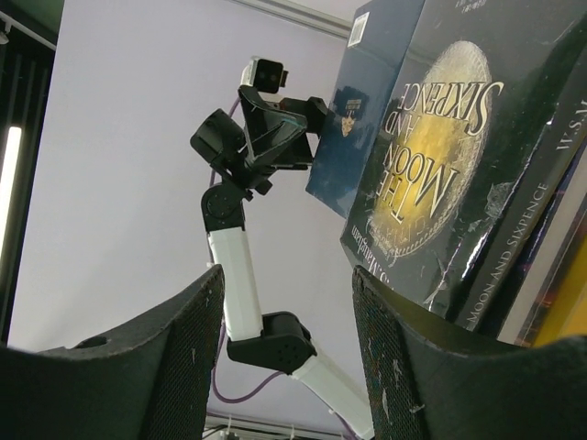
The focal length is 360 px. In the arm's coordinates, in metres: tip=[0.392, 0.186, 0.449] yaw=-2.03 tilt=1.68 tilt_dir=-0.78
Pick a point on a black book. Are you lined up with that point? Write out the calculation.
Black book: pixel (483, 123)
Going straight down, the gripper lands at: (408, 301)
Offset right in the image ~ 0.078 m
Offset up in the image ~ 0.016 m
Image right, in the arm's axes = (cos(yaw), sin(yaw)) = (cos(-2.03), sin(-2.03)) = (-0.443, -0.896)
Image up, in the arm's axes = (-sin(yaw), cos(yaw)) = (0.896, -0.443)
Move = offset right * image right + offset up * image up = 0.078 * (-0.443, -0.896) + 0.016 * (0.896, -0.443) = (-0.020, -0.077) m
Target = tip + move = (0.392, 0.186) + (-0.020, -0.077) = (0.372, 0.109) m
Length of the move = sqrt((-0.020)**2 + (-0.077)**2) = 0.080 m
Lined up (within 0.02 m)? 0.080 >= 0.02, so no
